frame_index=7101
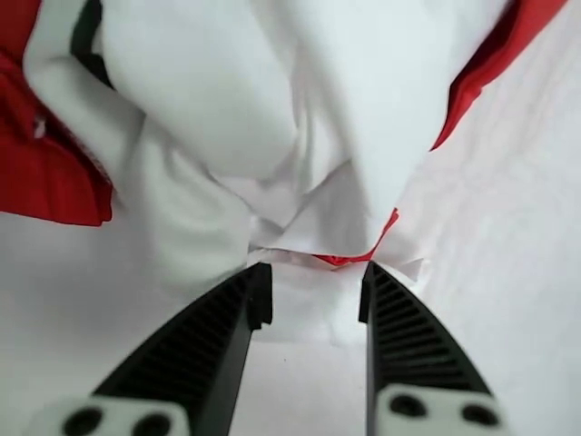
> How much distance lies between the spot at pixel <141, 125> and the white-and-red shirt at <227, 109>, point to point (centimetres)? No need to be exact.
It comes to 3 cm.
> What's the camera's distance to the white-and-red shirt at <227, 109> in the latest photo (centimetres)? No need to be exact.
9 cm.
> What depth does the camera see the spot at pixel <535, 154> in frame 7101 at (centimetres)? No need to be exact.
16 cm, roughly.
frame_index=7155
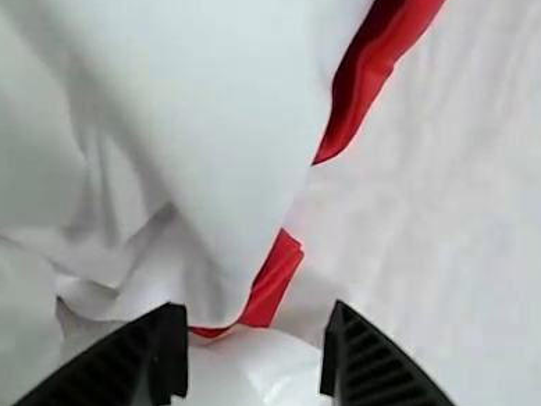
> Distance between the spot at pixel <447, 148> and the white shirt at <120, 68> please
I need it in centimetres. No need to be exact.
About 10 cm apart.
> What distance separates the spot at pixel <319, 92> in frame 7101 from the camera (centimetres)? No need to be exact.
Roughly 9 cm.
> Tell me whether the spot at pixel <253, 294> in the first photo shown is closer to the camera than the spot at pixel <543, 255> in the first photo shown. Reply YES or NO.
YES.
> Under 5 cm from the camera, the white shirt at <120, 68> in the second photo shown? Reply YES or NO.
NO.
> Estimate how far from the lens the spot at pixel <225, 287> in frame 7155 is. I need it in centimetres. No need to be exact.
Roughly 12 cm from the viewpoint.
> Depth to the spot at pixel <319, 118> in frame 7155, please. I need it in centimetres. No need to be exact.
The depth is 12 cm.
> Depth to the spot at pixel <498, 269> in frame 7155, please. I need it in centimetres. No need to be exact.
I'd say 18 cm.
